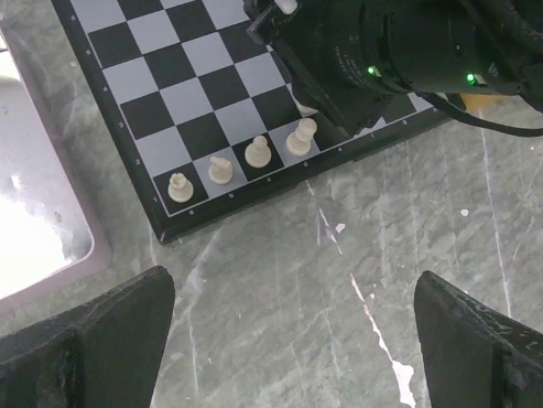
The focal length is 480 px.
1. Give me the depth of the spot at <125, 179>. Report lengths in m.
0.38 meters, roughly.
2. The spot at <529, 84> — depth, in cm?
The camera is 17 centimeters from the spot at <529, 84>.
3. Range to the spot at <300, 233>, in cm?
Roughly 38 centimeters from the viewpoint.
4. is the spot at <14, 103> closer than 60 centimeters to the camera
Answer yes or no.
Yes.
